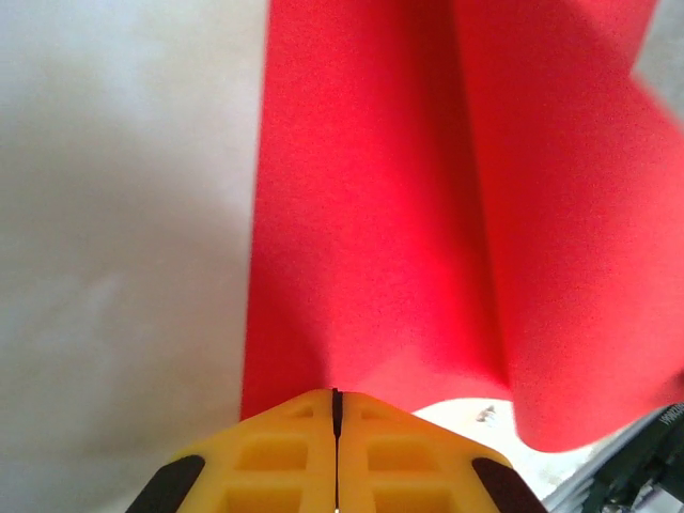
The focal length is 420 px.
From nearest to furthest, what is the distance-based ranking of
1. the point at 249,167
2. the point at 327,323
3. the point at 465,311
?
the point at 249,167, the point at 327,323, the point at 465,311

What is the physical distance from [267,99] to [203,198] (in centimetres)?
1.8

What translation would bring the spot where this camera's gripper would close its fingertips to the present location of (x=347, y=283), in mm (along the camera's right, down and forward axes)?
(2, -29, -7)

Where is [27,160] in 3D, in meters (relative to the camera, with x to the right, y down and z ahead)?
(-0.038, -0.012, 0.051)

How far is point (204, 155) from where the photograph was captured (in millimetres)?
63

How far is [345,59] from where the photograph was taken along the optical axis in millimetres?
67

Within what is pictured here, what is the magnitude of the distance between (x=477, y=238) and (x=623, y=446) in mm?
287

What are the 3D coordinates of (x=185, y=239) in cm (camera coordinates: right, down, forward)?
(-2.3, -0.3, 6.6)

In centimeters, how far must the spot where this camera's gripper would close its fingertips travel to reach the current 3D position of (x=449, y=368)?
4.1

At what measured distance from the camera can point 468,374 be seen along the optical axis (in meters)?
0.13

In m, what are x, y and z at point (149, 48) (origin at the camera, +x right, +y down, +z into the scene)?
(-0.024, -0.027, 0.053)

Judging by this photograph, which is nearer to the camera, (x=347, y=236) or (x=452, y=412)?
(x=347, y=236)

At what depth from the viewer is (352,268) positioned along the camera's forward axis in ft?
0.28

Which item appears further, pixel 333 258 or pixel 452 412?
pixel 452 412

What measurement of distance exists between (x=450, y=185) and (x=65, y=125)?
7.1 centimetres

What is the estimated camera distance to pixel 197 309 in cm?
7.2

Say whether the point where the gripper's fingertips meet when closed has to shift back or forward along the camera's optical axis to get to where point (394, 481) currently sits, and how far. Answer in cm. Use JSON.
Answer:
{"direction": "back", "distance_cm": 3.5}

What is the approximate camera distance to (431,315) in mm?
105

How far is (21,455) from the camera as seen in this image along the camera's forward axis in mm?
65

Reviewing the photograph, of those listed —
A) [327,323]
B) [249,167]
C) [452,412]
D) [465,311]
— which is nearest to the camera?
[249,167]

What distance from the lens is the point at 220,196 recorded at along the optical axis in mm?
66

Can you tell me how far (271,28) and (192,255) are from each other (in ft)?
0.12

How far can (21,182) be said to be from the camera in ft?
0.17

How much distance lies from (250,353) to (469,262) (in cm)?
5.8

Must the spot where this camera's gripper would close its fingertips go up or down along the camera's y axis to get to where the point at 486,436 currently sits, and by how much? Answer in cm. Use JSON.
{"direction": "down", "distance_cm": 3.2}

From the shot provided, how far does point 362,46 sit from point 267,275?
0.137ft

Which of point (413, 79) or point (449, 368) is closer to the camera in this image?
point (413, 79)
